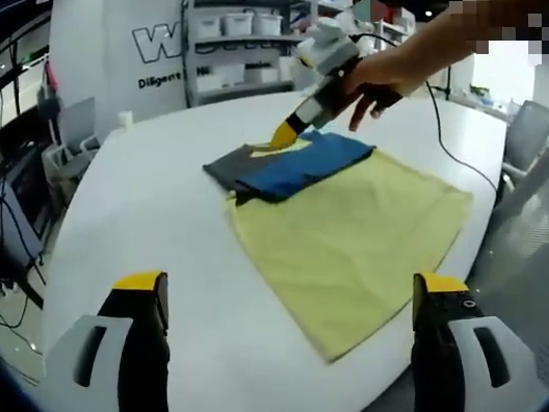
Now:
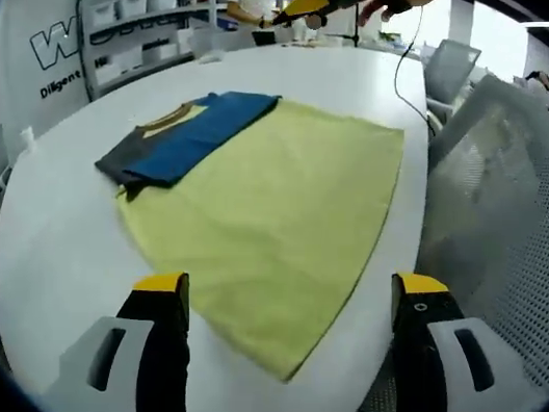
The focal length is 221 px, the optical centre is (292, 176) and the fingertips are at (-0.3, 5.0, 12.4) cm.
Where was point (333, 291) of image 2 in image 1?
[386, 306]
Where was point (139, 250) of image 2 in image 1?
[243, 247]
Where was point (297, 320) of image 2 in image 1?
[354, 321]
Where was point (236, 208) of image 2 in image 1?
[327, 232]
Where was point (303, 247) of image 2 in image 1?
[372, 270]
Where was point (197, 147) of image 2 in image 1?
[301, 176]
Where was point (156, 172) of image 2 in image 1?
[265, 188]
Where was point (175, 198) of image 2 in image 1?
[278, 212]
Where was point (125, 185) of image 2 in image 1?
[235, 192]
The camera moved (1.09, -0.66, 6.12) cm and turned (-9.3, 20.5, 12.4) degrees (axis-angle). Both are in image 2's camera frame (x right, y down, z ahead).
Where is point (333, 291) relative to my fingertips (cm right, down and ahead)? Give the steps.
Same point in image 1: (386, 306)
Lens distortion: too large to triangulate
Estimated depth ≈ 14.2 cm
Right of the camera ≈ 3.0 cm
Down from the camera ≈ 8.3 cm
From the fingertips = (right, down, depth) - fingertips = (3.0, 8.3, 14.2) - (-0.3, 5.0, 12.4) = (3.3, 3.3, 1.8) cm
Is that point where the fingertips would close? no
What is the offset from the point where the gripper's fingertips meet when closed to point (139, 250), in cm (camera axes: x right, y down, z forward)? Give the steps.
Same point in image 1: (243, 247)
Lens distortion: too large to triangulate
Estimated depth ≈ 15.8 cm
Right of the camera ≈ -13.9 cm
Down from the camera ≈ 6.7 cm
From the fingertips = (right, down, depth) - fingertips = (-13.9, 6.7, 15.8) - (-0.3, 5.0, 12.4) = (-13.6, 1.7, 3.4) cm
Is that point where the fingertips would close? no
